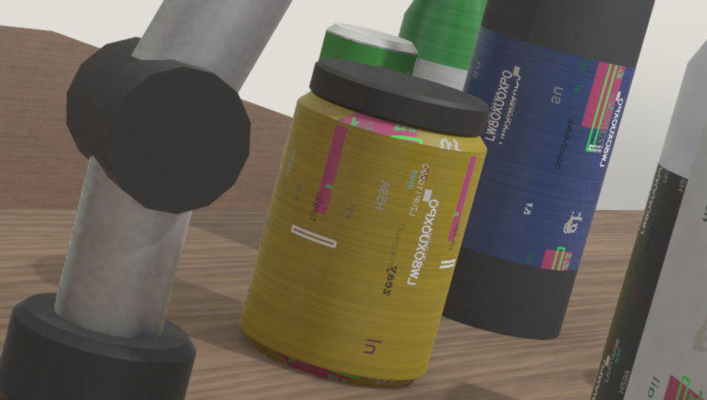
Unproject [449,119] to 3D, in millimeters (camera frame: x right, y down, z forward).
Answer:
(42, -35, 876)

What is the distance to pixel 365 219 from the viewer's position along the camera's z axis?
0.874 meters

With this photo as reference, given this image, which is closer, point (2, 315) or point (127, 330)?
point (127, 330)

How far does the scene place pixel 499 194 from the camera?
1065 mm

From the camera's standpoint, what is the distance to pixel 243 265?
1078mm

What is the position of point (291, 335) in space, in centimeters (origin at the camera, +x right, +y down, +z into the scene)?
(-2.8, 6.0, 88.8)

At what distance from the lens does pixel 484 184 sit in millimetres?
1068

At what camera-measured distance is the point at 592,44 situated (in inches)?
41.39

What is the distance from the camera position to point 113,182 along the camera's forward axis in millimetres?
719

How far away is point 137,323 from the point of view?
0.737 m

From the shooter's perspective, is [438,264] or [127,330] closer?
[127,330]

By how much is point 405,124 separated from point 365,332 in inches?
3.69

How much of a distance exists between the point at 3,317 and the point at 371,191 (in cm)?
16.7

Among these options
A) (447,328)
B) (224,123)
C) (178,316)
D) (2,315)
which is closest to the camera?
(224,123)

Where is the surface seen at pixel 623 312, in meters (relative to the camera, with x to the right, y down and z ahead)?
(0.094, 0.039, 0.695)

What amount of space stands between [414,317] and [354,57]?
0.242 meters

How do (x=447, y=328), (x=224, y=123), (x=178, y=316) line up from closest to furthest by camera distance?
(x=224, y=123) → (x=178, y=316) → (x=447, y=328)

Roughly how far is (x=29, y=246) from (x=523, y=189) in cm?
26.2

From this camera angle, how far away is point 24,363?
73.0 centimetres

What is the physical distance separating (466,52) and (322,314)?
0.407 meters

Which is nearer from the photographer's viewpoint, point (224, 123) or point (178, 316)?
point (224, 123)

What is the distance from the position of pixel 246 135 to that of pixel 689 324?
0.641ft

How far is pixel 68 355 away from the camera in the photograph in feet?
2.365
